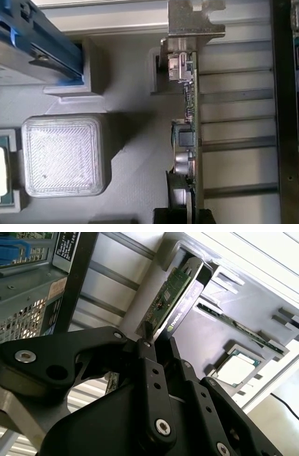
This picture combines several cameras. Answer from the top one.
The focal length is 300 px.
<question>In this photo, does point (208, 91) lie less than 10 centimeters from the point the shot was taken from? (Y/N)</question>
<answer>N</answer>
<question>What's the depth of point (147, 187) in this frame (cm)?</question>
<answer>24.4</answer>
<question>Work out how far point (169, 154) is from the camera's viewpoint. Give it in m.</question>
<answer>0.244</answer>
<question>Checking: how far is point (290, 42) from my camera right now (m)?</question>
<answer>0.223</answer>
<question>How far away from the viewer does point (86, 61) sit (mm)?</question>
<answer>203</answer>
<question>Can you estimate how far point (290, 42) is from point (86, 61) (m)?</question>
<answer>0.150</answer>
